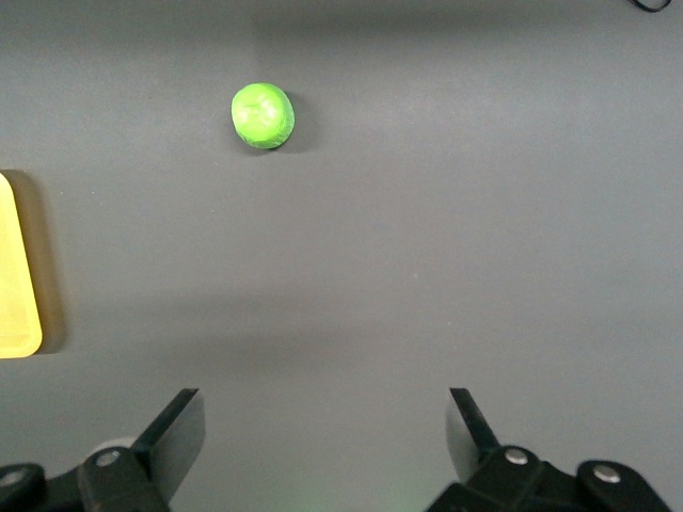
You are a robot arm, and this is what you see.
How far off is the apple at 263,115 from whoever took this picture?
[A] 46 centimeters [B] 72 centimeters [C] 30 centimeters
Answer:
[A] 46 centimeters
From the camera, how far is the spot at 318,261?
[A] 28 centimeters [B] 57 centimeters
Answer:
[B] 57 centimeters
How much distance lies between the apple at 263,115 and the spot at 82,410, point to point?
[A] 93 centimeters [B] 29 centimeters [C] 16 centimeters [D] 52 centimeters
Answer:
[D] 52 centimeters
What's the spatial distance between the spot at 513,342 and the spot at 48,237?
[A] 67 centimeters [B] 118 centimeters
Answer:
[A] 67 centimeters
